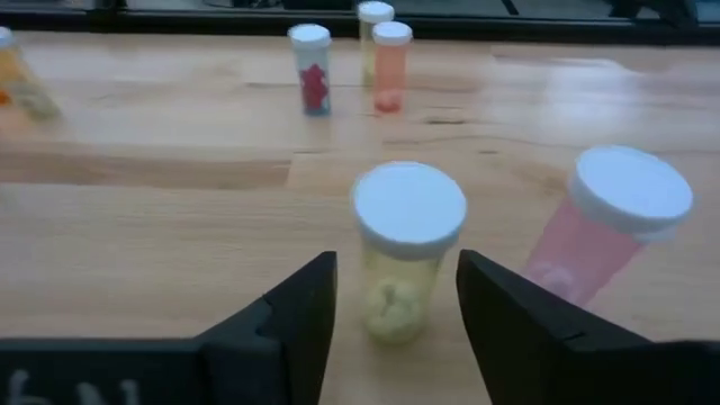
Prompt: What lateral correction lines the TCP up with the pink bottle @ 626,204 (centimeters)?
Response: right by 5.2

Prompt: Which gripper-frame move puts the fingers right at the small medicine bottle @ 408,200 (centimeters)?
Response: right by 0.1, then up by 2.6, then back by 1.4

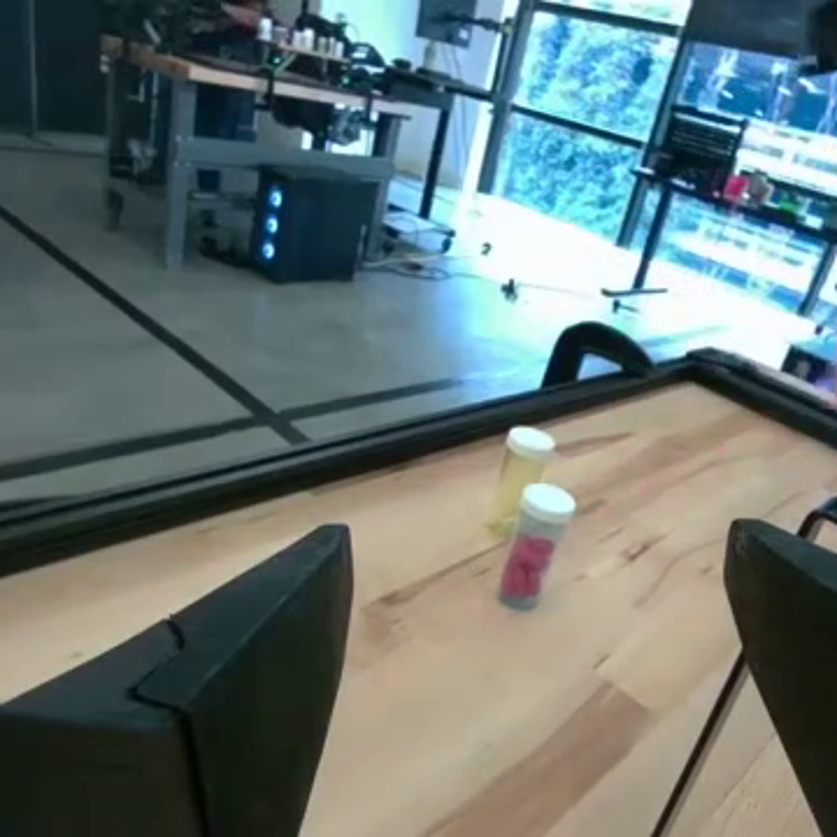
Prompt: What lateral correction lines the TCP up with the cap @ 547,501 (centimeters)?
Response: right by 2.7

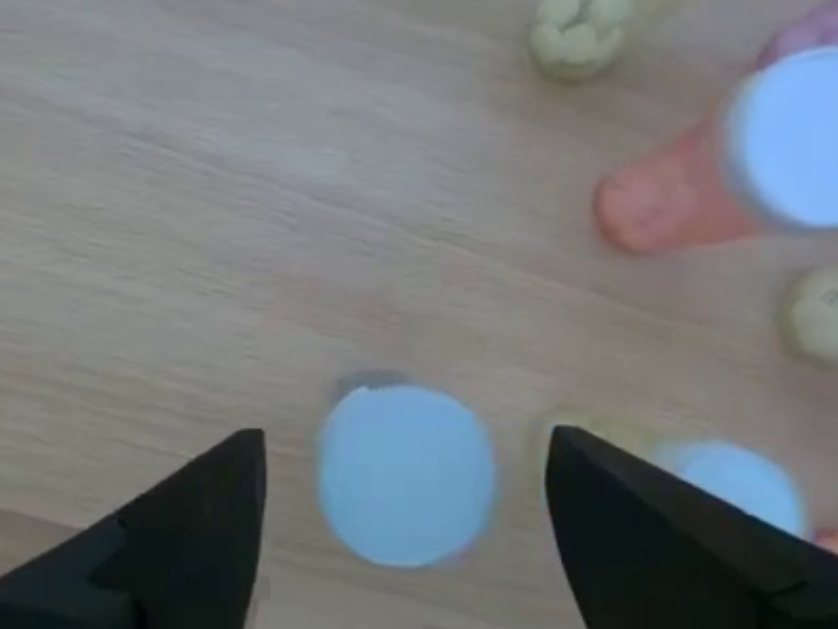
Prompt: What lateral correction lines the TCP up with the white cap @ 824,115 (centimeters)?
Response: right by 5.9

